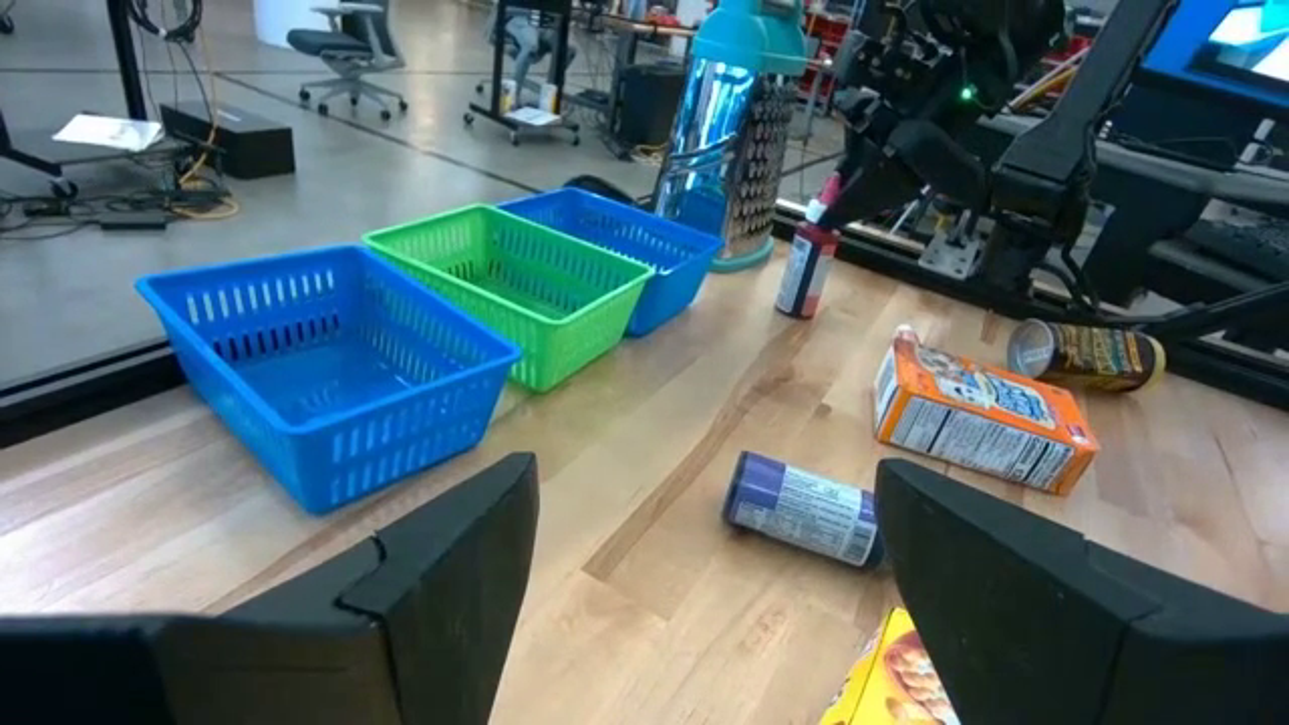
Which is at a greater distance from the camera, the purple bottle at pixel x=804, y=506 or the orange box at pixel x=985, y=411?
the orange box
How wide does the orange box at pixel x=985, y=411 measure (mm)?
Looks like 78 mm.
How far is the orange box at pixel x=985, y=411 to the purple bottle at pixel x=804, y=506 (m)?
Around 0.178 m, point to point.
